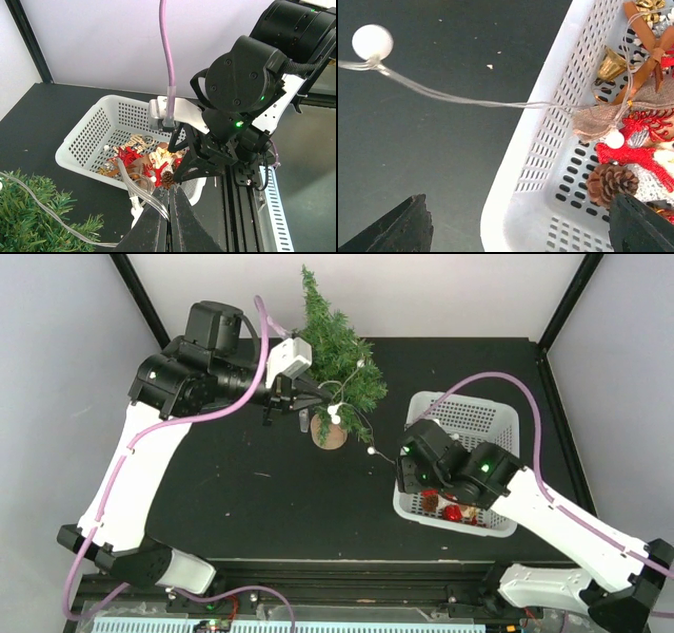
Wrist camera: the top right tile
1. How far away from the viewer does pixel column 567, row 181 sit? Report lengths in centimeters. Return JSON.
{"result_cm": 30}
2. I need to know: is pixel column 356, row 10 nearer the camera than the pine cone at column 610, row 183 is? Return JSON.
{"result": false}
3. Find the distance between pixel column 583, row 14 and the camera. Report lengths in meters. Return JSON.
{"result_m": 0.21}
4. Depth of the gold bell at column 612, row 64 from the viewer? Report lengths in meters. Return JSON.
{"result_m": 0.28}
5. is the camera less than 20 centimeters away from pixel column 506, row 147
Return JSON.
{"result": false}
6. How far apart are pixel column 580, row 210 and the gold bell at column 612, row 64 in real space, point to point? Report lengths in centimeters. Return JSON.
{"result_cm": 14}
